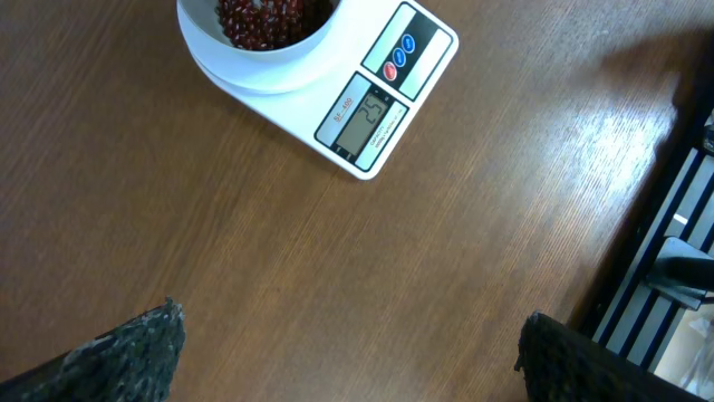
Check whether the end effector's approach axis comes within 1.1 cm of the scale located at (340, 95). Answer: no
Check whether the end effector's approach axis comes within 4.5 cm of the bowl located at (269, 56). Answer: no
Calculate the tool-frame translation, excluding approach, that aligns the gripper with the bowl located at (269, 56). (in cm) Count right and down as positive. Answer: [-6, -5]
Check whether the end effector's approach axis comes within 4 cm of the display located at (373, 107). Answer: yes
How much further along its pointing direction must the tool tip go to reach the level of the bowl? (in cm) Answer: 20
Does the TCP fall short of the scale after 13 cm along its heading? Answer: yes
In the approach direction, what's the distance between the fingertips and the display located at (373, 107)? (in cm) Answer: 24
